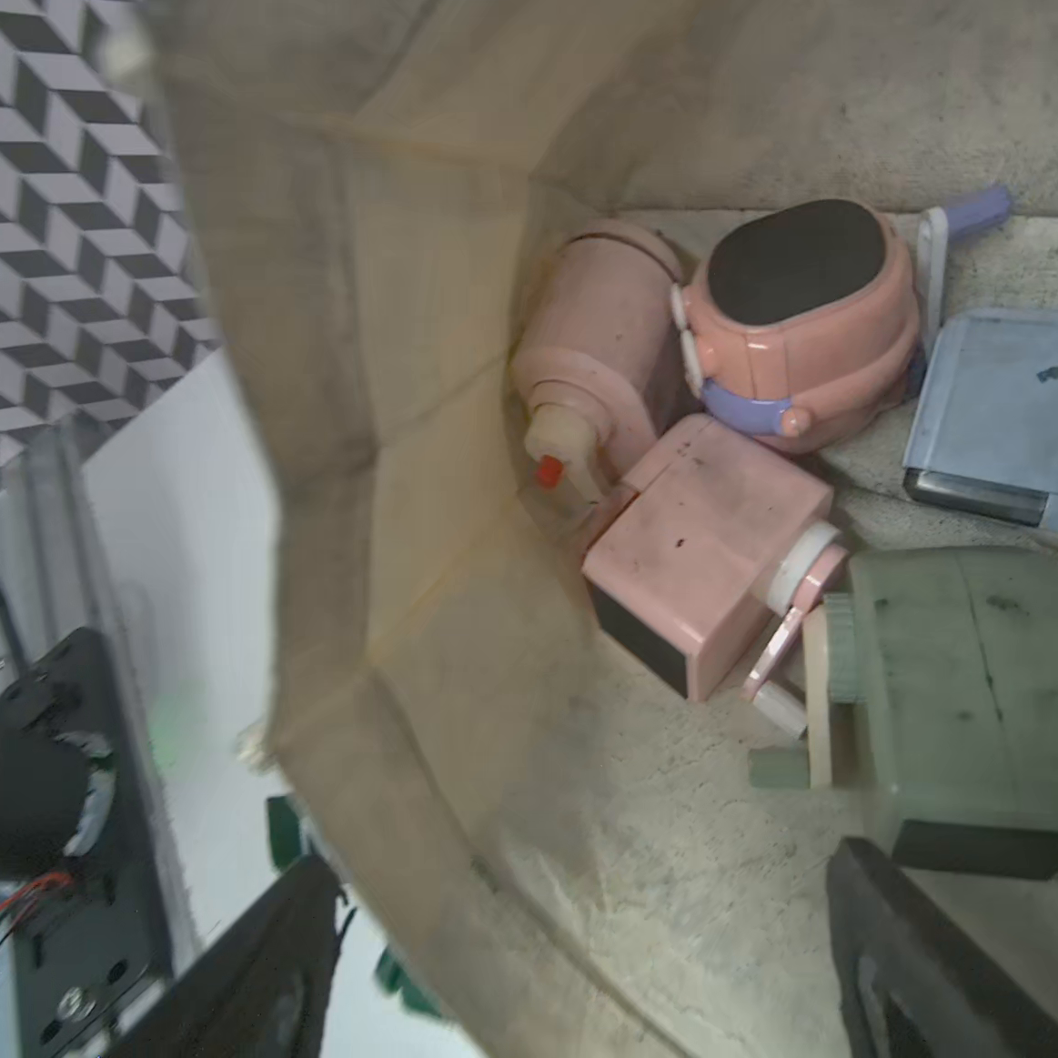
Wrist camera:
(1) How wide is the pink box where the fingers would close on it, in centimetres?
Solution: 5.5 cm.
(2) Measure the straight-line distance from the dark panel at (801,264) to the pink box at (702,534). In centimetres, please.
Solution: 8.1 cm.
